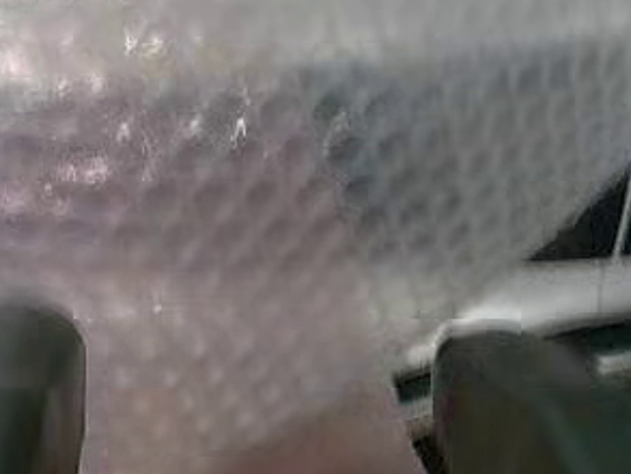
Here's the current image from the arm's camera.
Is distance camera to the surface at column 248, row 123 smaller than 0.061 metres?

no

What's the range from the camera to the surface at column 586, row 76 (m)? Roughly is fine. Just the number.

0.18

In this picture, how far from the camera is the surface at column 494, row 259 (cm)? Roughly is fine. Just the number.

20

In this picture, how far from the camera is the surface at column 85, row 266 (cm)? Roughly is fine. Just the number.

15

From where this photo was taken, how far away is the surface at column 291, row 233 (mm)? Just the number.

163

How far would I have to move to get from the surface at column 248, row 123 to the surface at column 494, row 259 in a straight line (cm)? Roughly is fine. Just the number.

8

